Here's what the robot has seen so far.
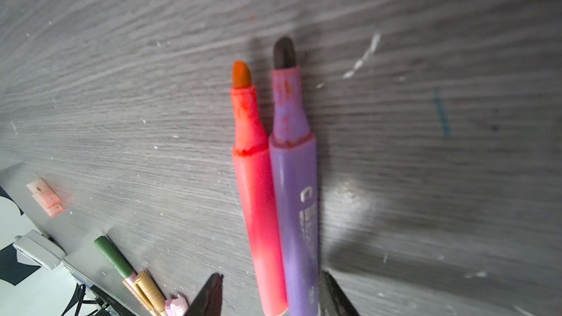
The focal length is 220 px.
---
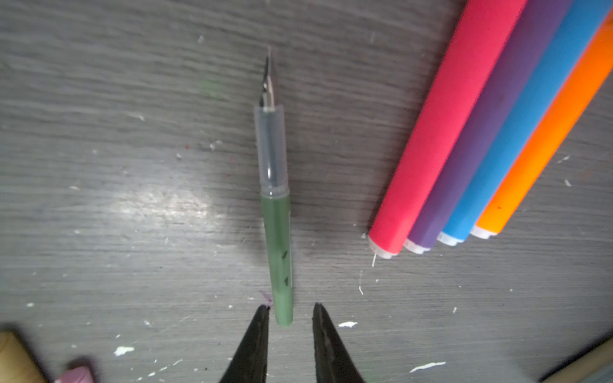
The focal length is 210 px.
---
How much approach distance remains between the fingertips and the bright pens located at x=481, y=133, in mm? 17 mm
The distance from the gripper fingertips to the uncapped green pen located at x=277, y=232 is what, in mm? 36 mm
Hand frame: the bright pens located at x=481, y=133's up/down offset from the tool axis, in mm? up by 71 mm
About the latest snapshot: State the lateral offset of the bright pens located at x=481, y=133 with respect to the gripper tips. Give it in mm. right by 70 mm
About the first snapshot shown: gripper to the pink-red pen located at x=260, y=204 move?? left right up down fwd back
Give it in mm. left by 3 mm, then up by 37 mm, then forward by 3 mm
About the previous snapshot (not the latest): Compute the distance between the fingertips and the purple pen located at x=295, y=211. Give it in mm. 41 mm
